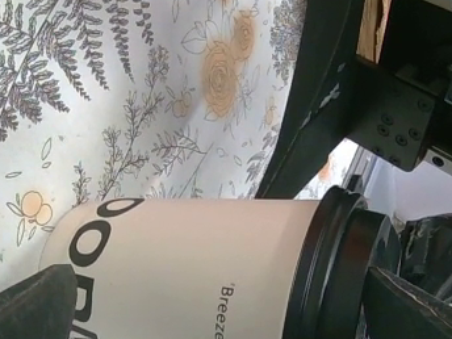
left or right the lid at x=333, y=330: Right
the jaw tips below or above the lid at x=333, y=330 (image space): Above
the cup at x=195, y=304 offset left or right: 0.007 m left
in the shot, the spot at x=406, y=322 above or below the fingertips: Below
